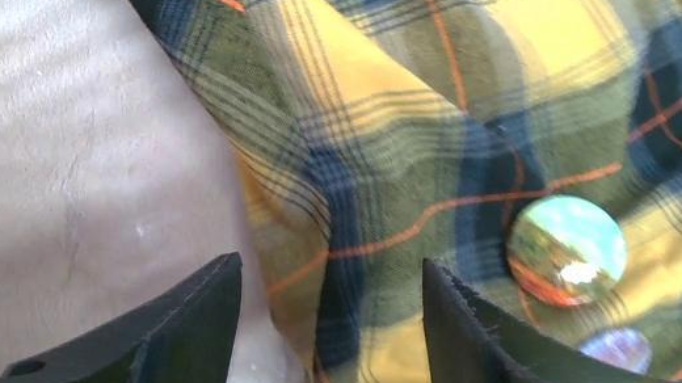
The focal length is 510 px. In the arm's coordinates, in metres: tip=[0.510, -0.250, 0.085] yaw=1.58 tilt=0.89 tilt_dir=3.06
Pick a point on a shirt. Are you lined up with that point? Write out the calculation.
Shirt: pixel (426, 49)
Going straight down, the gripper lands at: (324, 258)
Offset right in the image ≈ 0.037 m
Offset up in the image ≈ 0.076 m
Image right, in the arm's axes = (cos(yaw), sin(yaw)) = (cos(1.58), sin(1.58)) = (-0.009, 1.000)
Image up, in the arm's axes = (-sin(yaw), cos(yaw)) = (-1.000, -0.009)
Move = offset right × image right + offset up × image up = 0.037 × (-0.009, 1.000) + 0.076 × (-1.000, -0.009) = (-0.076, 0.036) m
New position = tip + move = (0.510, -0.250) + (-0.076, 0.036) = (0.434, -0.214) m
Length of the move = √((-0.076)² + 0.036²) = 0.084 m
Lined up (within 0.02 m)? 0.084 ≥ 0.02, so no
